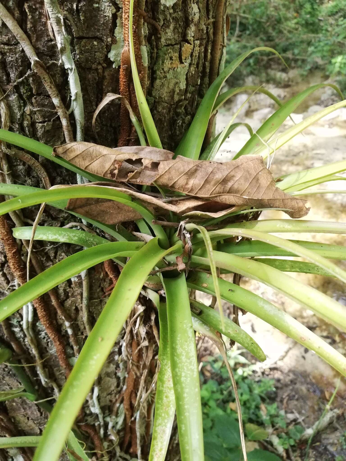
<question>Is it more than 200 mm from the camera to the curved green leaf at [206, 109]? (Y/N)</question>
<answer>Y</answer>
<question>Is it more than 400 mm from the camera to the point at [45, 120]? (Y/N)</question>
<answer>N</answer>
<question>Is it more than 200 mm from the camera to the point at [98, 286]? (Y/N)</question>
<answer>Y</answer>
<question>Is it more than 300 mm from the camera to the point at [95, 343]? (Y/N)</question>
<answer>N</answer>
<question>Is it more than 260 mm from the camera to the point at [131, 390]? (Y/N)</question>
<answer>Y</answer>
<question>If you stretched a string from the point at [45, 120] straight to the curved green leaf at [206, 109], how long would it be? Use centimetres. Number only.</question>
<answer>12.8</answer>
